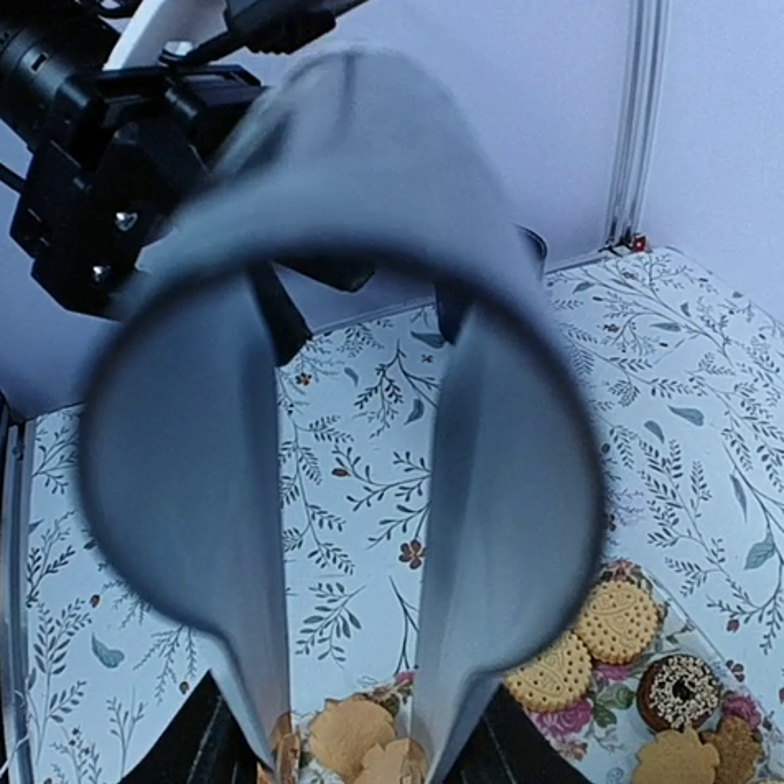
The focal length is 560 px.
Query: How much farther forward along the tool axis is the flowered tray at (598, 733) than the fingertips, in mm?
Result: 66 mm.
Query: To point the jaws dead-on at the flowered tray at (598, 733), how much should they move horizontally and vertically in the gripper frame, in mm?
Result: 129 mm to the right / 166 mm down.
